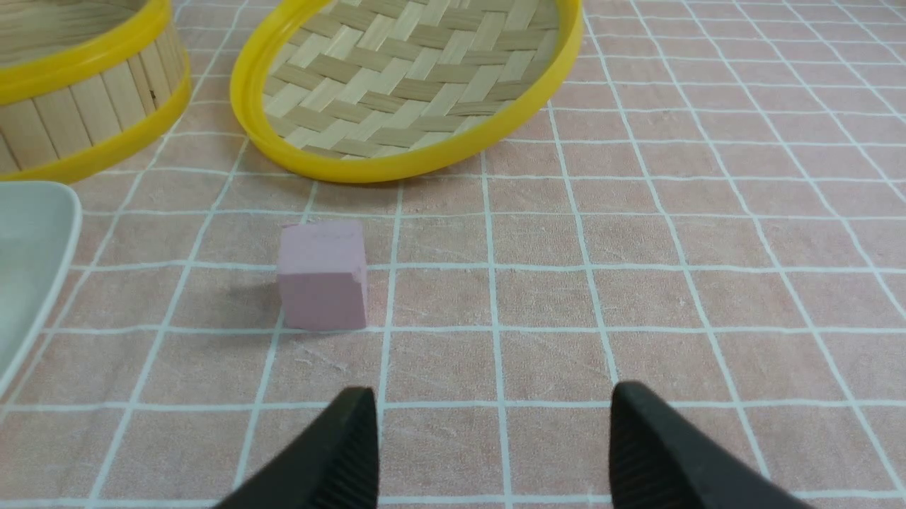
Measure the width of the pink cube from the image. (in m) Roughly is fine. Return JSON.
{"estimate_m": 0.04}
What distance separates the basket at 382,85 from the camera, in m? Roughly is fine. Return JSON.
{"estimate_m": 0.42}
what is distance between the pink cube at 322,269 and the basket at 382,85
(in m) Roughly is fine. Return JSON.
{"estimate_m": 0.19}
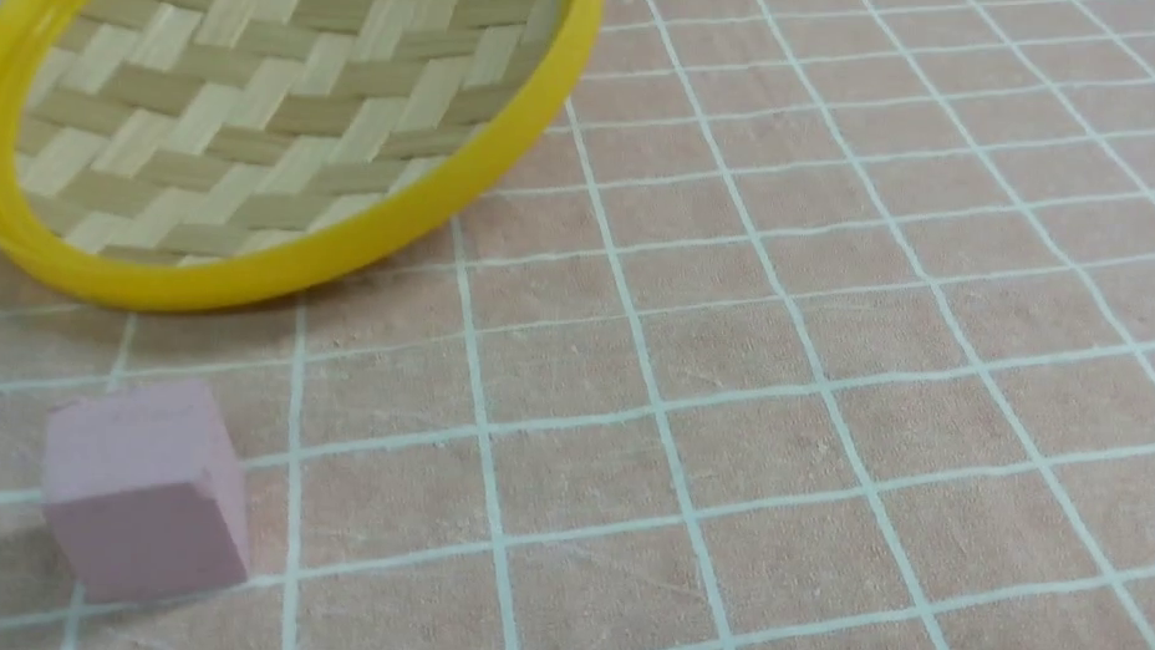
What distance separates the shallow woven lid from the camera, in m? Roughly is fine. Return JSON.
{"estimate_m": 0.39}
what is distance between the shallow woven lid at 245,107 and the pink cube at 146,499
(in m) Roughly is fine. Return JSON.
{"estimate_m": 0.20}
